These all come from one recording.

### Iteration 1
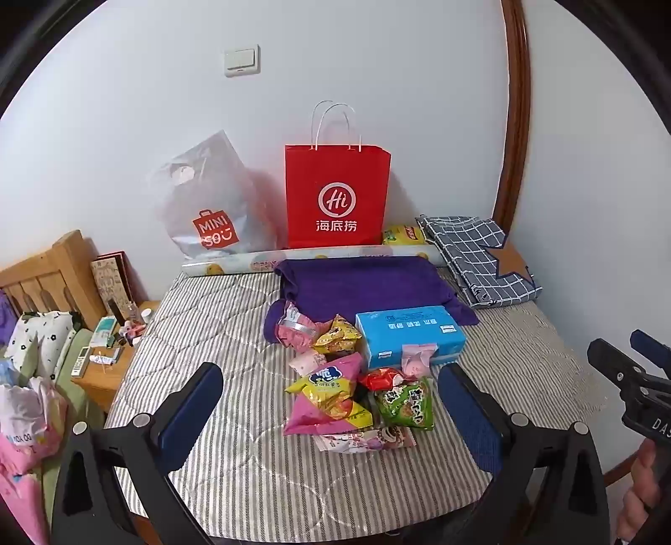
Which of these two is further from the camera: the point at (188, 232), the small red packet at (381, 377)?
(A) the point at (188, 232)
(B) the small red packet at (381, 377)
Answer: (A)
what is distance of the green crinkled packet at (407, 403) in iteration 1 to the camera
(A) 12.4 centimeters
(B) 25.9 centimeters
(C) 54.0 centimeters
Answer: (B)

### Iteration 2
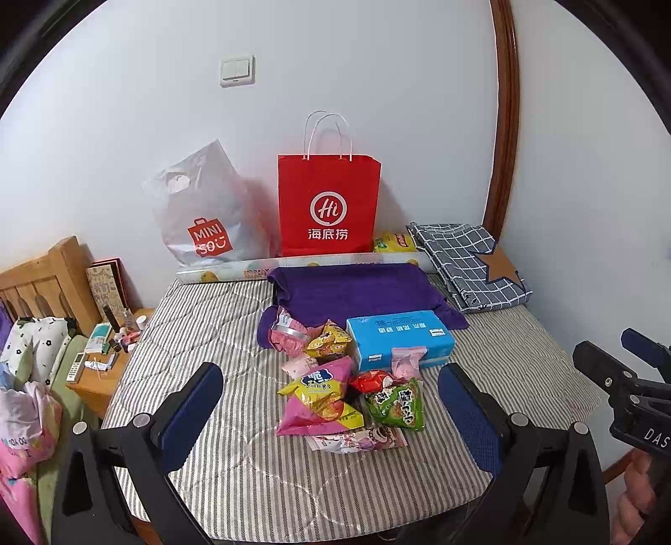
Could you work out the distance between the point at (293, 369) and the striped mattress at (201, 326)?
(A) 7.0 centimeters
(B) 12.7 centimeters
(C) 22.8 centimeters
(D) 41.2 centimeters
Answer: (C)
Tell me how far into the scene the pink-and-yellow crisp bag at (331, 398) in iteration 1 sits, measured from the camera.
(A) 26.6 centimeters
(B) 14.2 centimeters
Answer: (A)
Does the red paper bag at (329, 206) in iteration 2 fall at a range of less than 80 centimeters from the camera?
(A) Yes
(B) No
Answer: (A)
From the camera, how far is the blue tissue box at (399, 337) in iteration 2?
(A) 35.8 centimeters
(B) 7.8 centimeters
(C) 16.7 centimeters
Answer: (A)
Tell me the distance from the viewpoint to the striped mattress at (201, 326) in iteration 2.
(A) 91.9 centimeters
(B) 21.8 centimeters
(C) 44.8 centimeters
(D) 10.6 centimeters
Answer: (C)
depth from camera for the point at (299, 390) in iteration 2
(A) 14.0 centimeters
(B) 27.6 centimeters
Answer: (B)
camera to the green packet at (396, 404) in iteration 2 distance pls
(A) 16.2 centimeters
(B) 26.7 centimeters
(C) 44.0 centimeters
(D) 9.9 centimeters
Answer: (B)
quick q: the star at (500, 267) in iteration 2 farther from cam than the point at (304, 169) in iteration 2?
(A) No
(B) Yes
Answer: (B)
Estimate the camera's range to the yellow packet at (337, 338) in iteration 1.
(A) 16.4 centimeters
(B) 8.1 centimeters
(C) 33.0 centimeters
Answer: (C)
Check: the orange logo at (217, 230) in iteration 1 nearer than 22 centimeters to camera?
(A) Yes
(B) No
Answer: (B)
